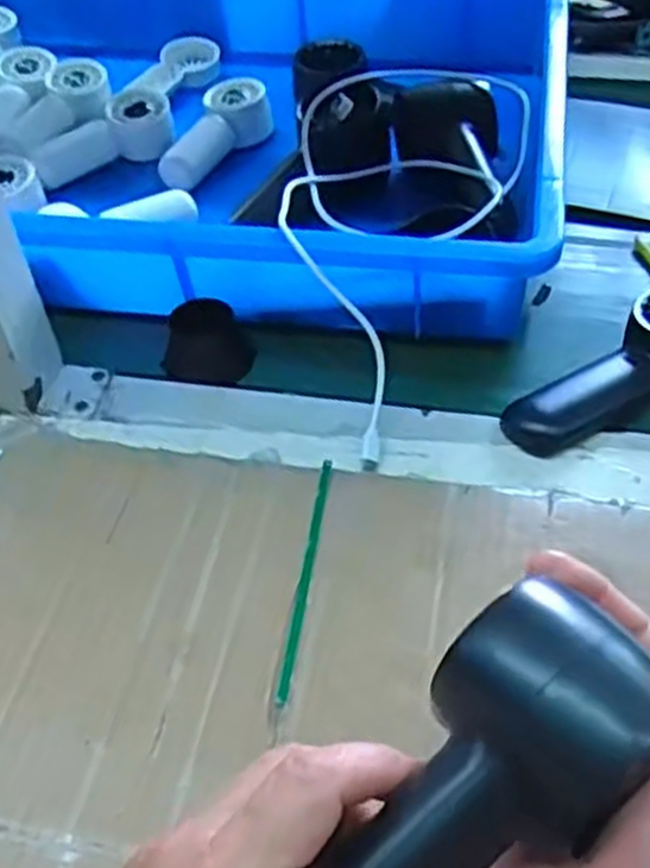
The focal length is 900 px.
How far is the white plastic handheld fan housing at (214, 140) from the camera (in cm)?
65.2
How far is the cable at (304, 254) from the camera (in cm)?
54.4
